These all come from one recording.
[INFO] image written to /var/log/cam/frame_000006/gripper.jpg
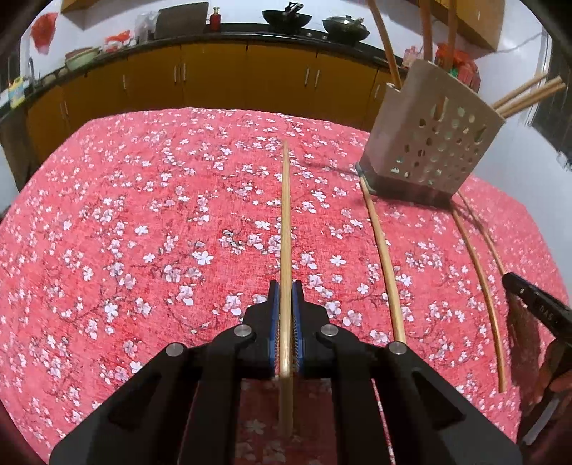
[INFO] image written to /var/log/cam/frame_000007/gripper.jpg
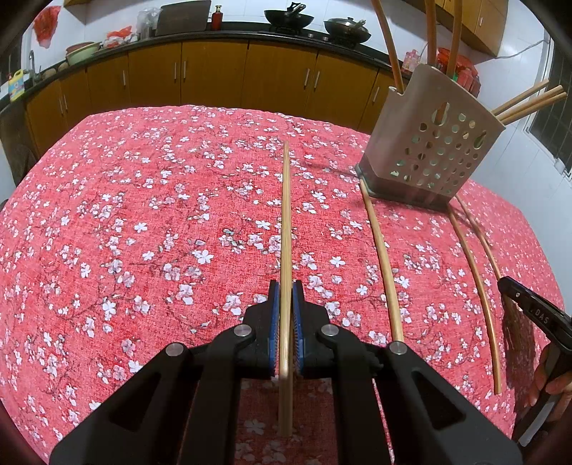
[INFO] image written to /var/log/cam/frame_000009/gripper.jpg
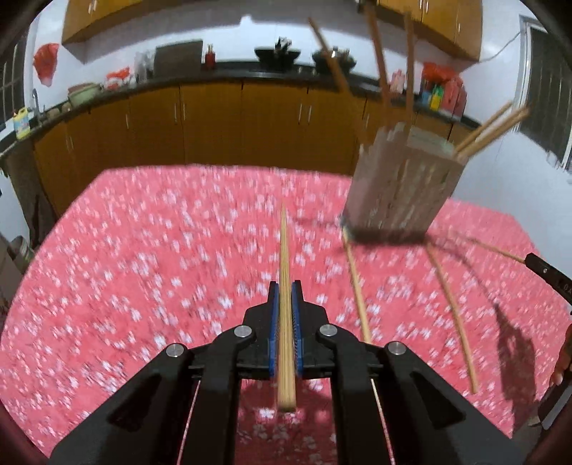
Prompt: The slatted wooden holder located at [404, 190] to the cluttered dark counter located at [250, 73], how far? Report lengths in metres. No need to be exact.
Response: ~1.20 meters

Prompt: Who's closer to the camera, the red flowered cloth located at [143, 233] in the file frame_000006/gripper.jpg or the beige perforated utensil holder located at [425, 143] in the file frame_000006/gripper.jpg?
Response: the red flowered cloth

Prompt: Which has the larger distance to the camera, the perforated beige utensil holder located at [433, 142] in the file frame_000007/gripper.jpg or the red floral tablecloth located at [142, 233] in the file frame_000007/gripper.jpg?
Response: the perforated beige utensil holder

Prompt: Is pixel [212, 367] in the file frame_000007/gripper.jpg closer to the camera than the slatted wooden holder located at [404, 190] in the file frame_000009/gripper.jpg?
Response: yes

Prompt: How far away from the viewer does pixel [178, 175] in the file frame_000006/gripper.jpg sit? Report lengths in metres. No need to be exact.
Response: ~0.18 meters

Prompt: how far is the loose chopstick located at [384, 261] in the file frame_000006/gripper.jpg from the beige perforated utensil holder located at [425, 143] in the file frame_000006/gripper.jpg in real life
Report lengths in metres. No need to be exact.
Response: ~0.12 meters

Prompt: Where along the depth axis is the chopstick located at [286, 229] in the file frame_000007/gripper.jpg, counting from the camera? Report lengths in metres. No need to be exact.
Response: ~0.16 meters

